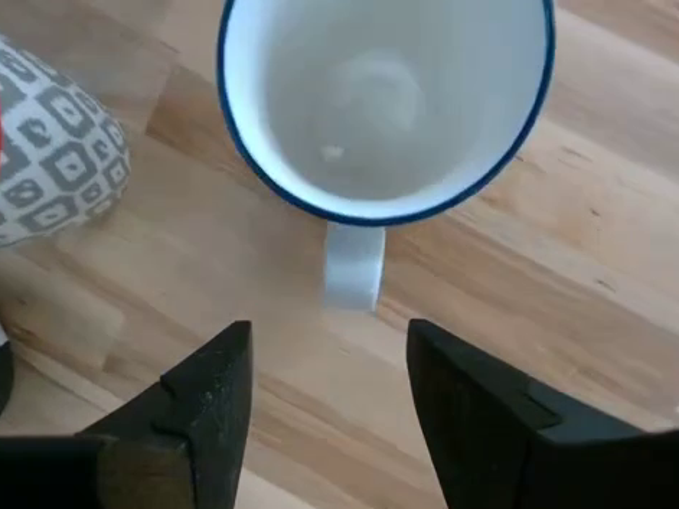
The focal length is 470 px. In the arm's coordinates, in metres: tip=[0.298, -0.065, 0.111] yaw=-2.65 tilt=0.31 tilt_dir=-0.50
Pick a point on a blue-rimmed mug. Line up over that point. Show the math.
Blue-rimmed mug: at (381, 87)
Where the gripper would land: (343, 312)
Offset right in the image ≈ 0.011 m
Offset up in the image ≈ 0.085 m
Image right, in the arm's axes = (cos(yaw), sin(yaw)) = (cos(-2.65), sin(-2.65)) = (-0.882, -0.472)
Image up, in the arm's axes = (-sin(yaw), cos(yaw)) = (0.472, -0.882)
Move = offset right · image right + offset up · image up = 0.011 · (-0.882, -0.472) + 0.085 · (0.472, -0.882) = (0.030, -0.080) m
Target = tip + move = (0.298, -0.065) + (0.030, -0.080) = (0.328, -0.145) m
Distance to move = √(0.030² + (-0.080)²) = 0.085 m
Lined up already (within 0.02 m)? 0.085 ≥ 0.02, so no
